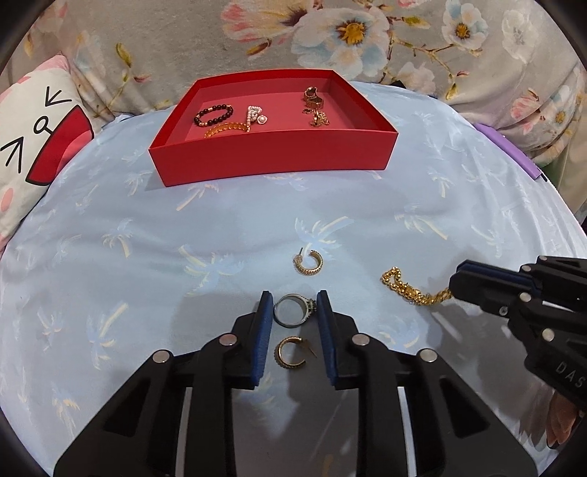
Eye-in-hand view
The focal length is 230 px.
**How far does the surface at 215,269 lie from the point of view of this shot, in mm? Roughly is fine. Reply in plain English.**
It's about 142 mm away.

**In terms of distance to the camera, which is greater: the surface at 465,270 or the surface at 276,430? Reply in plain English.**
Looks like the surface at 465,270.

**How far does the surface at 175,317 lie from the point of view of this shot, in mm? Roughly is fine. Reply in plain English.**
118 mm or so.

**If I'm looking through this camera, how far away is the surface at 204,99, in mm? Roughly is fine. Reply in plain English.**
Estimated at 328 mm.

**Kindly provide the distance between the surface at 210,256 and the surface at 204,99. In mm, please. Roughly is fine. Reply in plain English.**
Roughly 332 mm in a straight line.

**For the log: distance between the surface at 215,269 and the surface at 181,242, in mm? Roughly is fine. Reply in plain English.**
Somewhere around 41 mm.

**The surface at 210,256 — depth, in mm? Roughly is fine. Reply in plain English.**
It's about 149 mm away.

